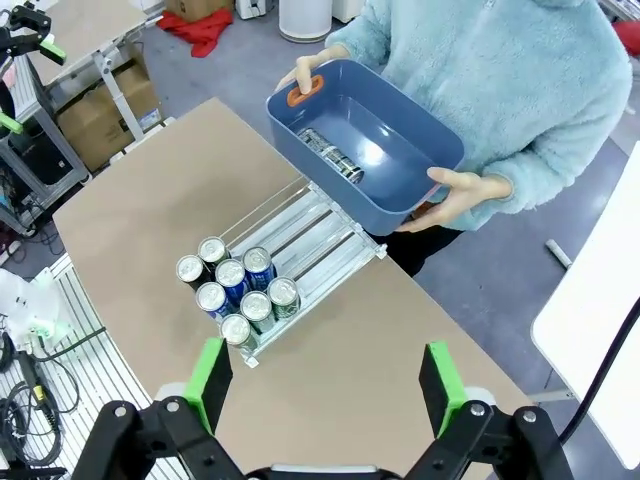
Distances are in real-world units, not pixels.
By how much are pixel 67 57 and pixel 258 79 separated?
1288 millimetres

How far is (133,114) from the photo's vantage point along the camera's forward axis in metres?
1.80

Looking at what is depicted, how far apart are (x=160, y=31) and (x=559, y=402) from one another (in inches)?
151.82

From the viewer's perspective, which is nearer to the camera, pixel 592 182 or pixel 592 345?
pixel 592 345

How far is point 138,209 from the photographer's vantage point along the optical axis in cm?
82.3

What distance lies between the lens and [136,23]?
4.041 feet

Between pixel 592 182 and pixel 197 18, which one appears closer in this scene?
pixel 592 182

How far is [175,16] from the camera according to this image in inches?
91.56

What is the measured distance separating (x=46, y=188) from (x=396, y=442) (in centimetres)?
209.9

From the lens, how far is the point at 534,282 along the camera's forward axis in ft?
5.72

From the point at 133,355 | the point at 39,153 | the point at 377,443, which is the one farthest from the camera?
the point at 39,153

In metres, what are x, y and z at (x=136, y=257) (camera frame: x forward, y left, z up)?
(0.773, 0.429, -0.022)

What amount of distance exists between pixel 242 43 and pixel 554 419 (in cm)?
316.0

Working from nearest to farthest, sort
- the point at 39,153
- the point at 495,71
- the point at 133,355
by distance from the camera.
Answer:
the point at 495,71
the point at 133,355
the point at 39,153

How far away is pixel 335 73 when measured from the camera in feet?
1.89

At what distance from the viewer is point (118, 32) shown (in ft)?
3.96

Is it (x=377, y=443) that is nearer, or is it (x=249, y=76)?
(x=377, y=443)

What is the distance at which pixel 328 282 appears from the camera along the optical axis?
0.76 meters

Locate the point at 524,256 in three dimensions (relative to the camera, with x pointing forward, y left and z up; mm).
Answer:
(1801, -1163, -48)

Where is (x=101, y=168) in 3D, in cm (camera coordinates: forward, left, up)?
(189.9, 133.7, 49.0)

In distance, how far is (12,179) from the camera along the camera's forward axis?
155.4cm

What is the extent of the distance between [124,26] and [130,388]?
1.48m

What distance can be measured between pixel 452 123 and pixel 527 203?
19.2cm
